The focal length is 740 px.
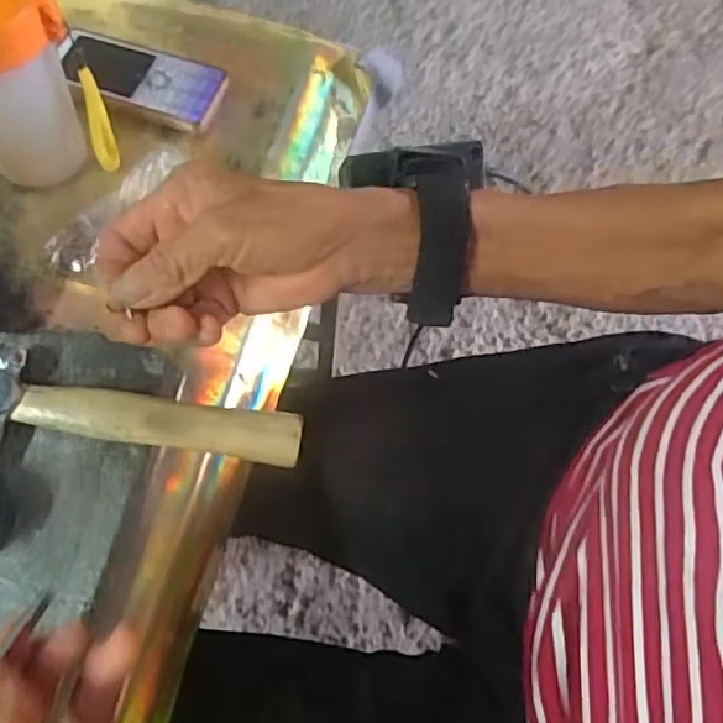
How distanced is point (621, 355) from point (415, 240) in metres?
0.167

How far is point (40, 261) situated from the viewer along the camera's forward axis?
0.447m

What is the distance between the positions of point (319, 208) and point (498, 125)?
1042 millimetres

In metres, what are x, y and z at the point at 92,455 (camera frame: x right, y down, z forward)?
(-0.125, 0.043, 0.338)

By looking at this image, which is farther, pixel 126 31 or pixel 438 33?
pixel 438 33

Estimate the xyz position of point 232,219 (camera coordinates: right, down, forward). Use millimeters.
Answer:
(-52, -58, 296)

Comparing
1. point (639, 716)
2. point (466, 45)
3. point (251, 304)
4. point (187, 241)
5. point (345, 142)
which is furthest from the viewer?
point (466, 45)

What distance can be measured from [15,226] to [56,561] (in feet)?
0.790

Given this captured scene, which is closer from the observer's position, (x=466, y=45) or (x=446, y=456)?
(x=446, y=456)

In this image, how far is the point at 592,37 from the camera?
55.13 inches

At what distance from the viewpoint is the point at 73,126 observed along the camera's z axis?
45.6 centimetres

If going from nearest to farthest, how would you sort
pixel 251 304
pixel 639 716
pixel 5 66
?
pixel 639 716 < pixel 251 304 < pixel 5 66

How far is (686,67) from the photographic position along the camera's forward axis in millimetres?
1373

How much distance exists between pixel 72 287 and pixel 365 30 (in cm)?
108.0

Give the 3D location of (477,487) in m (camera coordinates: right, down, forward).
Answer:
(0.065, 0.071, 0.429)

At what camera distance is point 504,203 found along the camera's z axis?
1.081 ft

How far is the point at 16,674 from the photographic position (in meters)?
0.198

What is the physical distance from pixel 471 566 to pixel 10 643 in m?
0.263

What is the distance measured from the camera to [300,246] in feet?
0.995

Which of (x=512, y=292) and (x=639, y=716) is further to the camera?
(x=512, y=292)

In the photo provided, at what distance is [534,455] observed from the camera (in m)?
0.425

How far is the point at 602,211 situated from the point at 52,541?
281 mm

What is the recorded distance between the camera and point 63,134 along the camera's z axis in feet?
1.489
